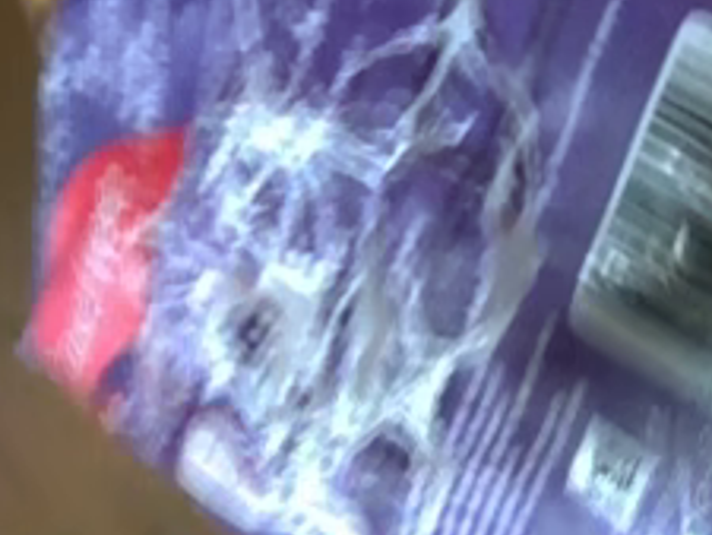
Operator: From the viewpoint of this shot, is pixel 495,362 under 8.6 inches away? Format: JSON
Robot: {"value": true}
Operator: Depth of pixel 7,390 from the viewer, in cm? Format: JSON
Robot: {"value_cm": 33.4}
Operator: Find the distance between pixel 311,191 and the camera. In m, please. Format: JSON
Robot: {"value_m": 0.112}
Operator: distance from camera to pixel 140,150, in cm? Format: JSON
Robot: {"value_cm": 13.3}
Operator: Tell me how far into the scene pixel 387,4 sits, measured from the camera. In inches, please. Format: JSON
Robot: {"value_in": 3.9}
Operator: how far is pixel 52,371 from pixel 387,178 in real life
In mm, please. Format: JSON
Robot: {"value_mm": 227}
